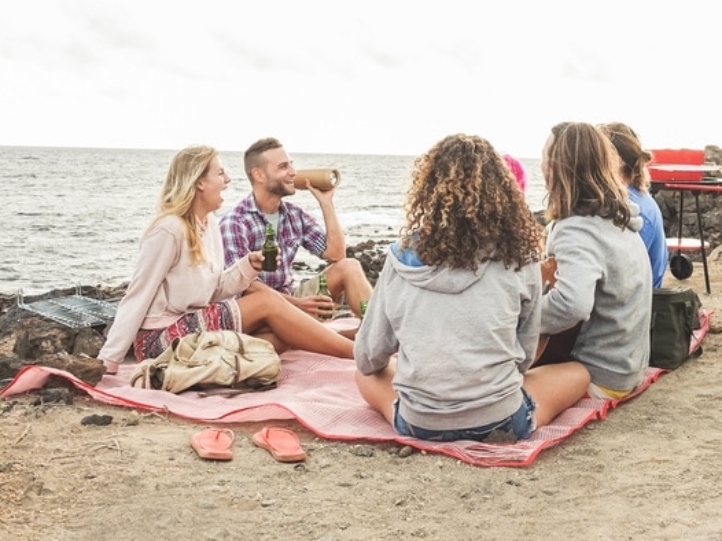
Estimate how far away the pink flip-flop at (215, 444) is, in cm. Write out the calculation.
Edges: (190, 444), (233, 444)
Actual size ≈ 21.6 cm
Apparent size = 233 − 190 = 43 px
Focal length ≈ 980 px
Depth = focal length × actual size ÷ apparent size = 980 × 21.6 ÷ 43 = 492.3 cm
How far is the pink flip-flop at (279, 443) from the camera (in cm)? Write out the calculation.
Edges: (260, 429), (304, 461)
Actual size ≈ 27.1 cm
Apparent size = √((304 − 260)² + (461 − 429)²) = 54 px
Depth = focal length × actual size ÷ apparent size = 980 × 27.1 ÷ 54 = 491.8 cm
